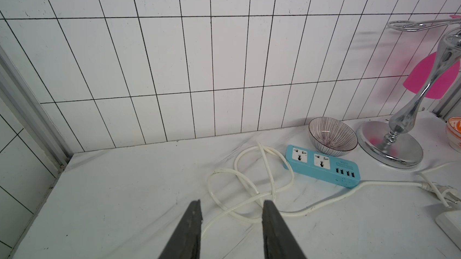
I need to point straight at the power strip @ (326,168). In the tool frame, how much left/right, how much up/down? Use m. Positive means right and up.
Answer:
[+0.217, -0.210]
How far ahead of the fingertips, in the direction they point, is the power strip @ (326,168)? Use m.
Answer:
0.239
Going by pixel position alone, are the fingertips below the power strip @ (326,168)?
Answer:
yes
